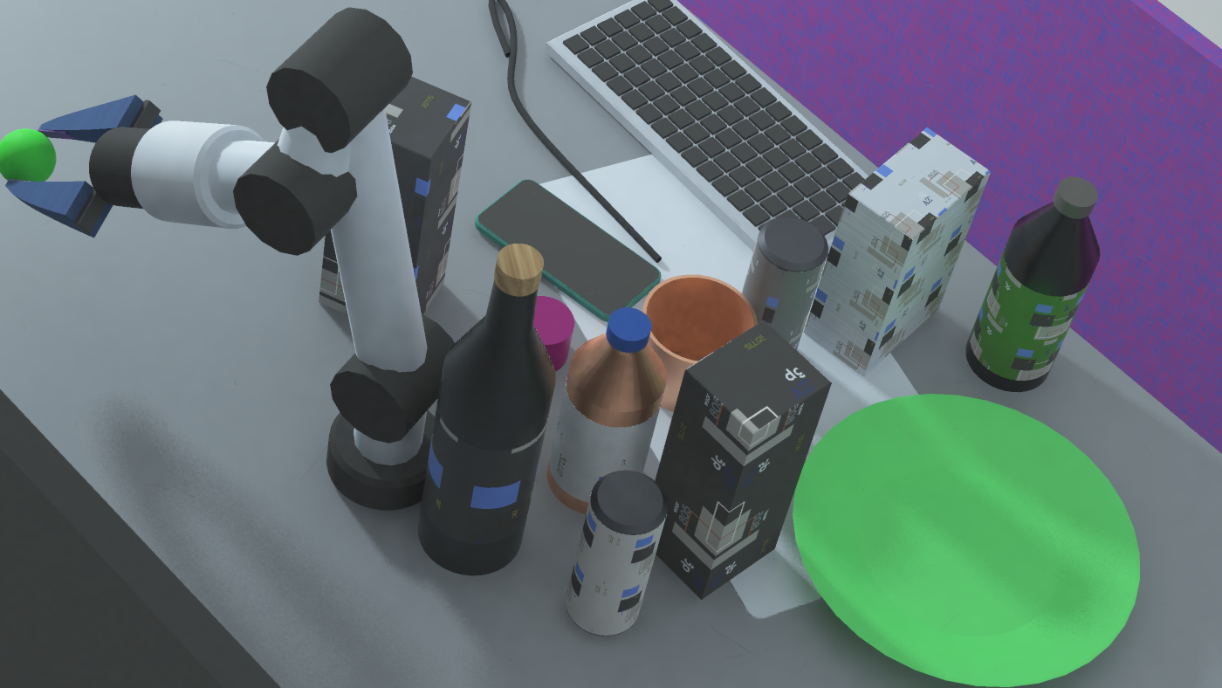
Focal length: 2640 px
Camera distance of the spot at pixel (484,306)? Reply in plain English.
2.0 meters, roughly.

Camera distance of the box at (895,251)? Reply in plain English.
1.9 meters, roughly.

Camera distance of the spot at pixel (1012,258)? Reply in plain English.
2.0 meters, roughly.

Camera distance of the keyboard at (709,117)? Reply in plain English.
2.2 meters, roughly.

